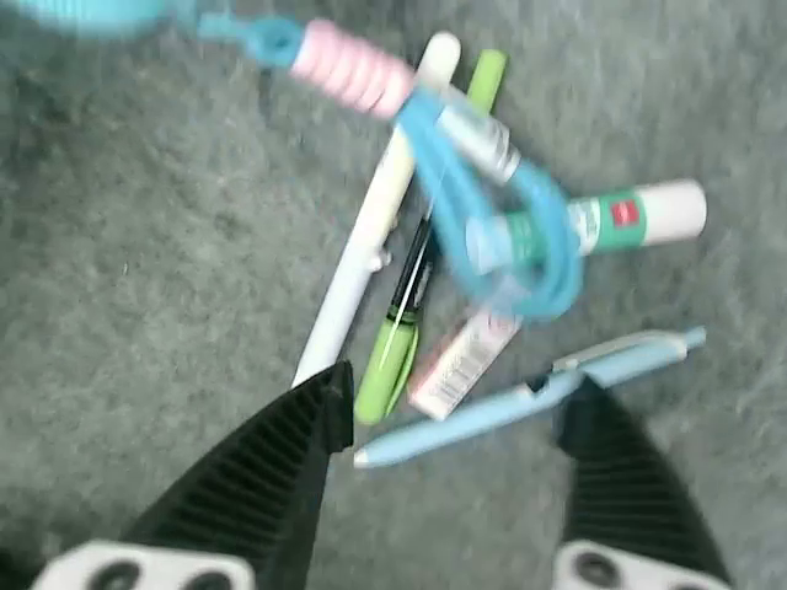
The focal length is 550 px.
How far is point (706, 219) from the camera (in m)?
0.210
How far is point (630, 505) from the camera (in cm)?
8.6
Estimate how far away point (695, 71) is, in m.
0.197
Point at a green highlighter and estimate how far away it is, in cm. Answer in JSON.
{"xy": [412, 296], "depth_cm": 20.0}
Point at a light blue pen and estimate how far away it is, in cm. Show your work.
Location: (553, 382)
Edges: (354, 458), (703, 328)
Span in the image = sqrt((703 - 354)^2 + (458 - 328)^2) = 372 px
True span ≈ 14.7 cm
Distance = focal length * true span / span in the image = 550 * 14.7 / 372 = 21.7 cm
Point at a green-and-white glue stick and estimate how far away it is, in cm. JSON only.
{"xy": [615, 221], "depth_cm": 19.3}
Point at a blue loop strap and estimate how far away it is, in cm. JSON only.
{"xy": [562, 255], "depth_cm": 19.1}
